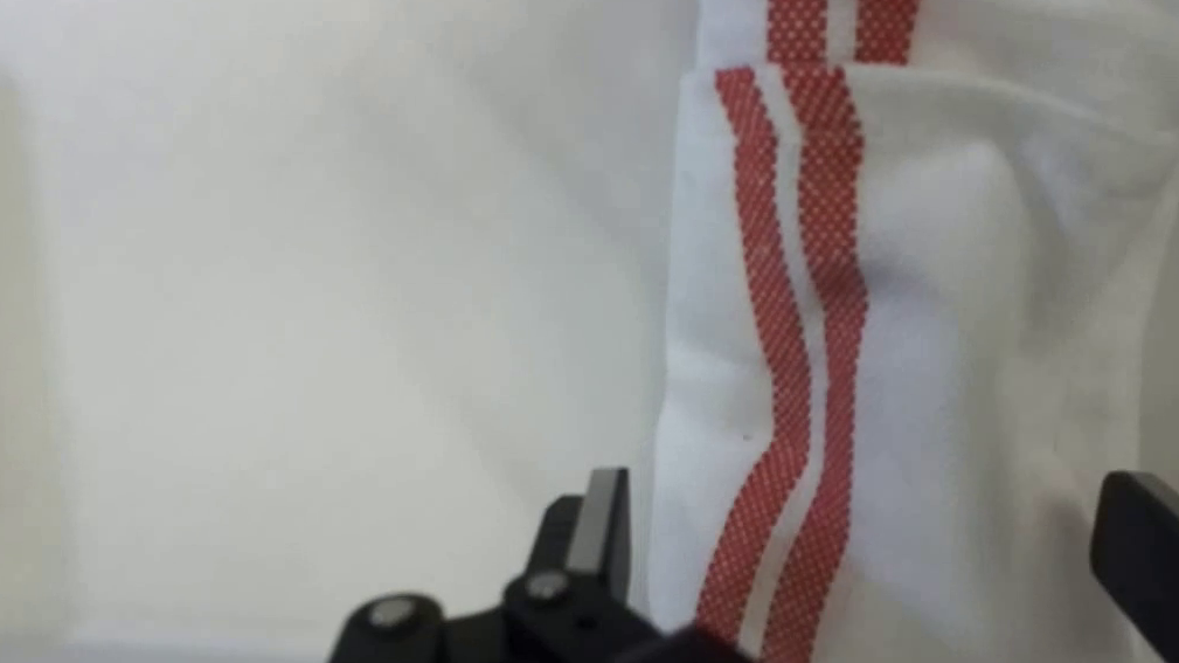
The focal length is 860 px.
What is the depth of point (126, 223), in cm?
21.9
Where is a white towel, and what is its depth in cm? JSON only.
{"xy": [937, 139], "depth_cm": 15.3}
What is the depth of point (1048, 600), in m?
0.17
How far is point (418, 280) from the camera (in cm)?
21.2
